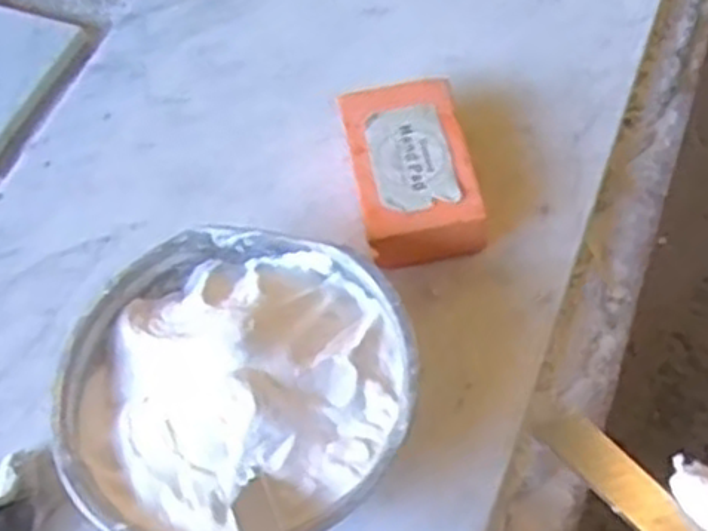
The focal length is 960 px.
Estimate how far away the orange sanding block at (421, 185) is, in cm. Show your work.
Endpoints: (395, 84), (434, 261)
True span ≈ 9.1 cm
Span in the image = √((434 - 395)² + (261 - 84)²) = 181 px
Depth = focal length × true span / span in the image = 960 × 9.1 / 181 = 48.3 cm
